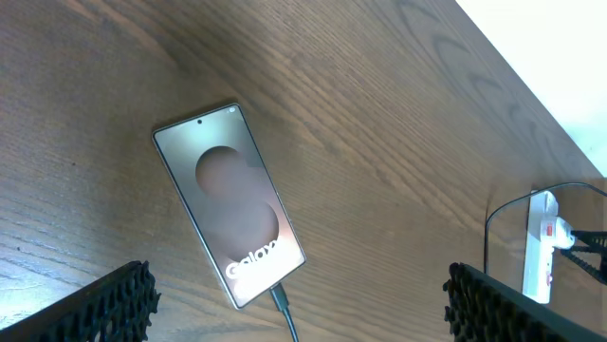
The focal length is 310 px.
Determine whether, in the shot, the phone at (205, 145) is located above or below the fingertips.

The phone at (205, 145) appears above the fingertips in the shot.

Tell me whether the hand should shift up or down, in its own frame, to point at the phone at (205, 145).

Go down.

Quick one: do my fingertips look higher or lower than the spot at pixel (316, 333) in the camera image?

The fingertips are higher in the camera image.

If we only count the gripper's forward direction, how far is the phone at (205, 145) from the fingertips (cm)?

Around 16.7 cm forward.

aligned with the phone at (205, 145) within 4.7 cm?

no

